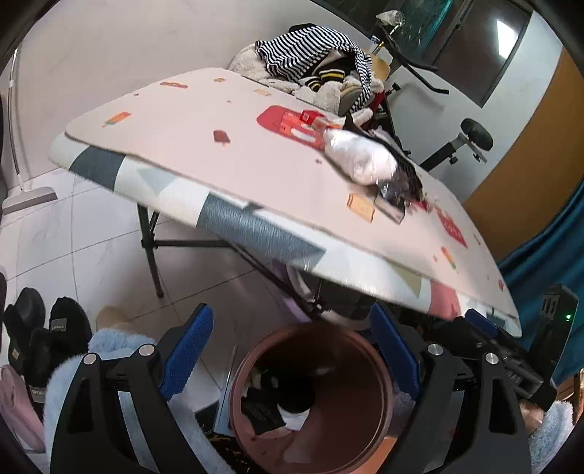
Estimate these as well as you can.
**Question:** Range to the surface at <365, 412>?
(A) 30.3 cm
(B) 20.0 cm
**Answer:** A

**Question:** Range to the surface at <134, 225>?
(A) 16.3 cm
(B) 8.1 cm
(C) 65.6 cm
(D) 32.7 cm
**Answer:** C

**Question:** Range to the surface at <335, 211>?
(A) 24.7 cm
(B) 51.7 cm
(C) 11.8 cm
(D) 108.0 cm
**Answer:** A

